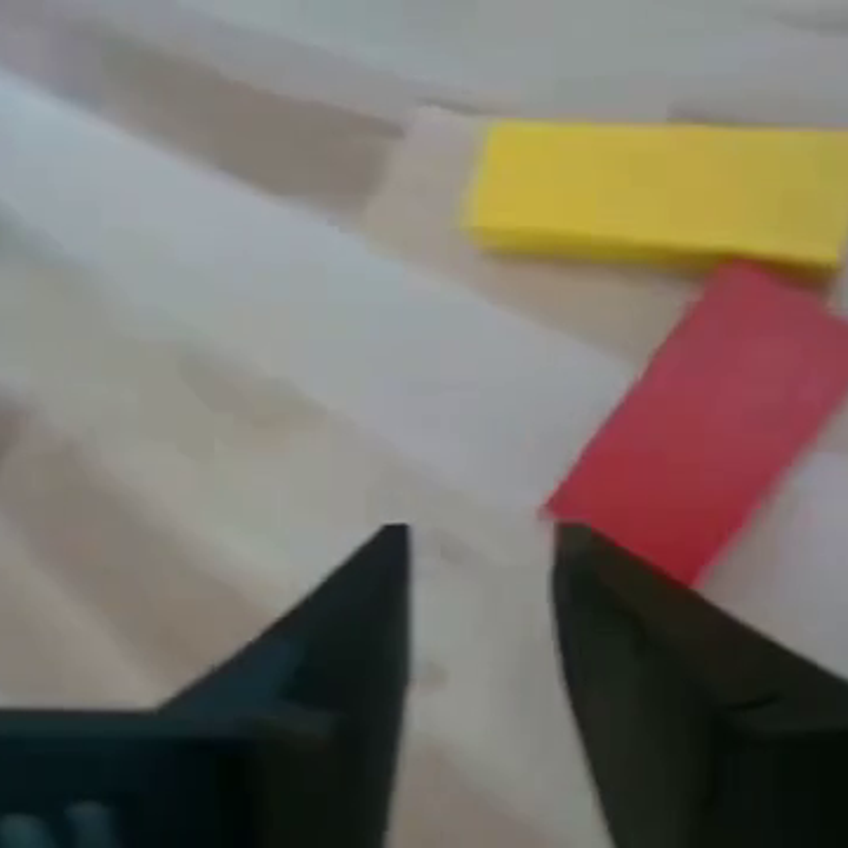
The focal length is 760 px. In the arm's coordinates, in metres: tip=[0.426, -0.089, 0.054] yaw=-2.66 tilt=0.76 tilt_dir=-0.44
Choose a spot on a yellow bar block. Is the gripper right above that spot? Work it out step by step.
Yellow bar block: at (677, 196)
Going straight down, the gripper lands at: (599, 574)
Gap right in the image ~ 0.025 m
Gap up in the image ~ 0.073 m
Image right, in the arm's axes = (cos(yaw), sin(yaw)) = (cos(-2.66), sin(-2.66)) = (-0.886, -0.463)
Image up, in the arm's axes = (-sin(yaw), cos(yaw)) = (0.463, -0.886)
Move = gap right * image right + gap up * image up = 0.025 * (-0.886, -0.463) + 0.073 * (0.463, -0.886) = (0.012, -0.076) m
Target = tip + move = (0.426, -0.089) + (0.012, -0.076) = (0.438, -0.165) m
Length of the move = sqrt(0.012**2 + (-0.076)**2) = 0.077 m
Lined up (within 0.02 m)? 0.077 >= 0.02, so no
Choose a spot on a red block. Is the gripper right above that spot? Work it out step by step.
Red block: at (757, 368)
Going straight down, the gripper lands at: (599, 574)
Gap right in the image ~ 0.036 m
Gap up in the image ~ 0.036 m
Image right, in the arm's axes = (cos(yaw), sin(yaw)) = (cos(-2.66), sin(-2.66)) = (-0.886, -0.463)
Image up, in the arm's axes = (-sin(yaw), cos(yaw)) = (0.463, -0.886)
Move = gap right * image right + gap up * image up = 0.036 * (-0.886, -0.463) + 0.036 * (0.463, -0.886) = (-0.015, -0.049) m
Target = tip + move = (0.426, -0.089) + (-0.015, -0.049) = (0.411, -0.138) m
Length of the move = sqrt((-0.015)**2 + (-0.049)**2) = 0.051 m
Lined up (within 0.02 m)? 0.051 >= 0.02, so no
